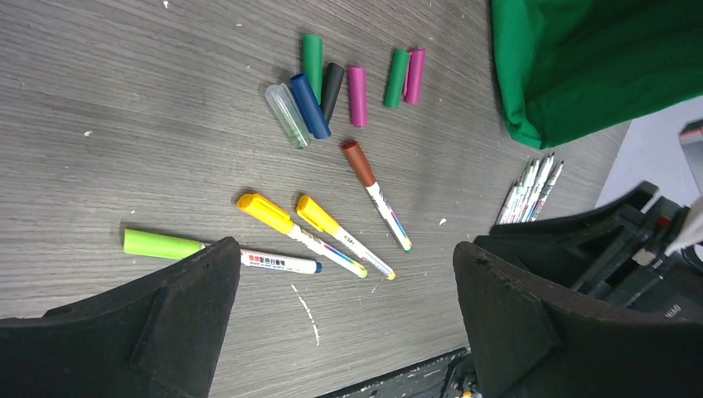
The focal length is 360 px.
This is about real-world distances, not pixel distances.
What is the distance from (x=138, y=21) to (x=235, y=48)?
47 mm

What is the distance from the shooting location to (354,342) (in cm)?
35.8

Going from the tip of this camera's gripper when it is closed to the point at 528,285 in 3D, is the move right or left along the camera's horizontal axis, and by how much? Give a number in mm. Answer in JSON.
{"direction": "right", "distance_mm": 48}

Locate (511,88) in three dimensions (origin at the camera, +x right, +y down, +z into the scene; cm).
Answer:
(16.1, -11.4, 35.7)

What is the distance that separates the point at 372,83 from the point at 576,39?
272 millimetres

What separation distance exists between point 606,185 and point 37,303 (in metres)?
0.864

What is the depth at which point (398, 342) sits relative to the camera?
1.349 ft

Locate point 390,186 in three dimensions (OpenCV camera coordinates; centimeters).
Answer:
(3.4, -1.3, 31.5)

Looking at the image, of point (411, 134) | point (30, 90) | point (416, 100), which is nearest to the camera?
point (30, 90)

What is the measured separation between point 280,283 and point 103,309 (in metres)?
0.206

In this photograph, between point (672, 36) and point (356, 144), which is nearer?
point (356, 144)

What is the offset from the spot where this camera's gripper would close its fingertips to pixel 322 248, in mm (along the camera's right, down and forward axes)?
(-20, 18, 126)

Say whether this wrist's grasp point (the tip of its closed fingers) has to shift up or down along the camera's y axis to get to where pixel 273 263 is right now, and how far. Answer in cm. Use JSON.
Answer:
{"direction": "down", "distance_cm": 2.5}

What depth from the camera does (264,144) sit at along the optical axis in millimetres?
228

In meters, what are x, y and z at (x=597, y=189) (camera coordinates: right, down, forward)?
(0.476, -0.023, 0.688)

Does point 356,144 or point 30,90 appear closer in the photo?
point 30,90

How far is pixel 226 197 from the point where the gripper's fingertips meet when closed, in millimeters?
108

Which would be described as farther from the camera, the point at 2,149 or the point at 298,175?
the point at 298,175

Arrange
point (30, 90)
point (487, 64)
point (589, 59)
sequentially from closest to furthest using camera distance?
point (30, 90) < point (487, 64) < point (589, 59)

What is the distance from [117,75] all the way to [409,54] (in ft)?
0.610

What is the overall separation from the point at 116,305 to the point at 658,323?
0.323ft

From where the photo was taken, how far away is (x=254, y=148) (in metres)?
0.224

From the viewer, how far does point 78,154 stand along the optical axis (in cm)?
17.0

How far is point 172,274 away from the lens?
100mm

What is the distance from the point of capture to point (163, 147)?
7.55 inches

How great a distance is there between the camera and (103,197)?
0.597ft

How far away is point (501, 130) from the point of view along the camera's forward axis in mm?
399
